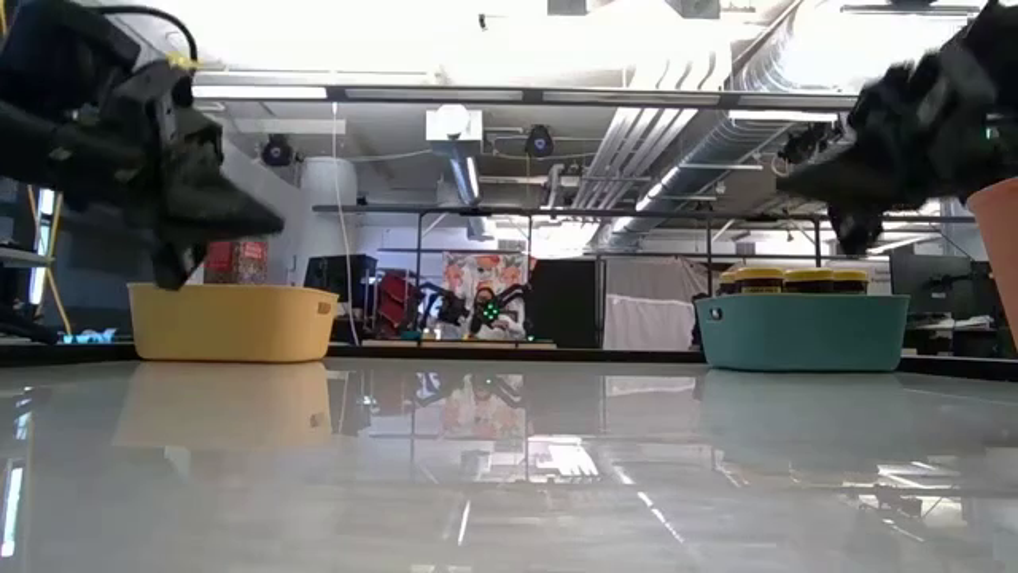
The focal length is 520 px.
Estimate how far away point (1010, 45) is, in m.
0.38
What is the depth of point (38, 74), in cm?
35.7
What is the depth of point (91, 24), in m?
0.37
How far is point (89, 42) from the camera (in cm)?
37.3
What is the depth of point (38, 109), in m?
0.37
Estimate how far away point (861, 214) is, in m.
0.41
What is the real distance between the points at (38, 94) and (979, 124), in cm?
67.5
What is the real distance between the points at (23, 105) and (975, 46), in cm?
69.9
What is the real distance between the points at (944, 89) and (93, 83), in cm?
58.7
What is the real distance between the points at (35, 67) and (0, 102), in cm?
3.5
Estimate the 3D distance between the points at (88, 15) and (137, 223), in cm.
14.9
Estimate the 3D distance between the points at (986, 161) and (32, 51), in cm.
66.8
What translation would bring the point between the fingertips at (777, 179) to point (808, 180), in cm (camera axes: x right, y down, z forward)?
1.6, 0.4, -1.6
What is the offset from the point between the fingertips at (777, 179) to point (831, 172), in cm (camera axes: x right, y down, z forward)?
2.9, 0.0, -2.2
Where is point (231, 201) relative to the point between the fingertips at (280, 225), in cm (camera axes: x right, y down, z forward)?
-2.8, -1.6, -1.9
